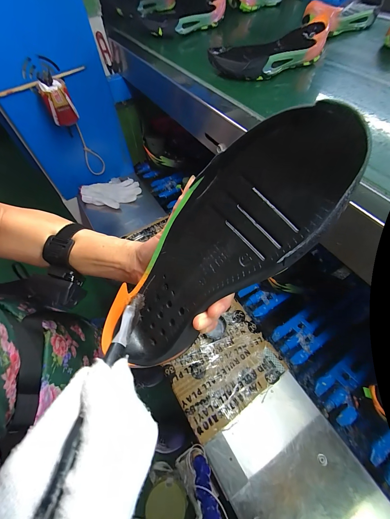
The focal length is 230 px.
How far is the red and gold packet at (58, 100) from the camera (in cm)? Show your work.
Opposite edges: (52, 80), (73, 125)
True span ≈ 13.3 cm
Apparent span = √((73 − 52)² + (125 − 80)²) = 50 px
Distance from the camera = focal length × true span / apparent span = 230 × 13.3 / 50 = 61.2 cm
